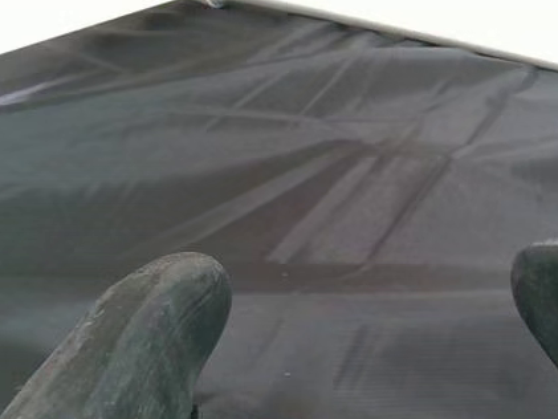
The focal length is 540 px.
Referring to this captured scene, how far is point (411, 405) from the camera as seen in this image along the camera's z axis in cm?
16.7

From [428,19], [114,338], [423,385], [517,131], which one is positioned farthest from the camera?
[428,19]

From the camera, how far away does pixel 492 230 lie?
247 mm

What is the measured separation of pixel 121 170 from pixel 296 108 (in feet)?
0.397

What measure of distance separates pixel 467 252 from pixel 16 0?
0.304 meters

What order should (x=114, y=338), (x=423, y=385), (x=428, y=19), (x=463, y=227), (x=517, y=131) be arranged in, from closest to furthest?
(x=114, y=338) < (x=423, y=385) < (x=463, y=227) < (x=517, y=131) < (x=428, y=19)

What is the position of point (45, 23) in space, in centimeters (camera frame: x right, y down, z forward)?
(-14.9, -11.9, 36.0)

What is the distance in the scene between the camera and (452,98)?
371 mm

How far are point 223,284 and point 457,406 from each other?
0.107 metres

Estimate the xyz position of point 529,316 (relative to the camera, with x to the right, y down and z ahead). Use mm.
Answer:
(46, 20, 94)

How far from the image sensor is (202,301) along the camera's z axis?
9.0cm

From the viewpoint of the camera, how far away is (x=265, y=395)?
0.558 feet

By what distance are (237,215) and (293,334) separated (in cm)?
7.3

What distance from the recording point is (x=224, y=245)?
0.748ft

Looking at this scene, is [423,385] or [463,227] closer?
[423,385]

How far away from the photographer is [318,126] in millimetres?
318

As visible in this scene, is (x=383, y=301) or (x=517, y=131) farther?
(x=517, y=131)

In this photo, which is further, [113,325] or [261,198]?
[261,198]

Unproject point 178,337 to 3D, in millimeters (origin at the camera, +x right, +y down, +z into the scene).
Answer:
(-15, 19, 80)

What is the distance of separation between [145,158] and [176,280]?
0.644ft

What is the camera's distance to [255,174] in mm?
271

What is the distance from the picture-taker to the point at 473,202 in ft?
0.867

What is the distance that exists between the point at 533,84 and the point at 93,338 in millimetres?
409
